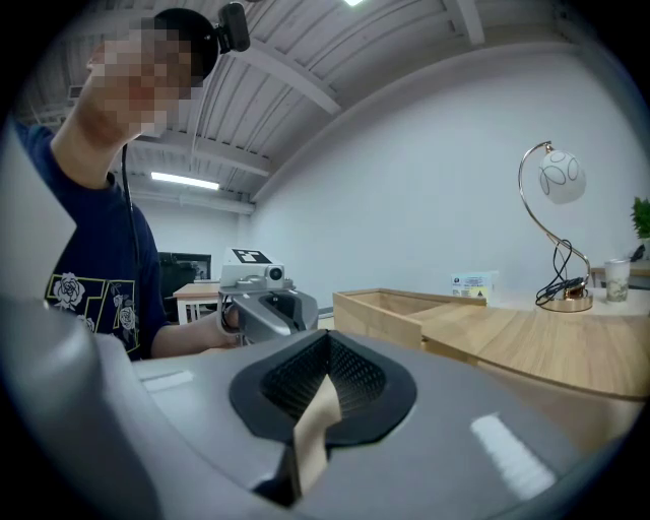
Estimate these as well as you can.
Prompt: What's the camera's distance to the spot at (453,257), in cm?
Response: 83.5 centimetres.

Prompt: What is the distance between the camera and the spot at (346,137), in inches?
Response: 58.3 inches.

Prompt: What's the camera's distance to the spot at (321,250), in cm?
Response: 169.6 centimetres.

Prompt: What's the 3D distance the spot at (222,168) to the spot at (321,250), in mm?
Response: 2865 millimetres.

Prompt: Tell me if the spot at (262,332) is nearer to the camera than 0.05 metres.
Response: No.

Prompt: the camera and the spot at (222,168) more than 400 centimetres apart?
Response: No.

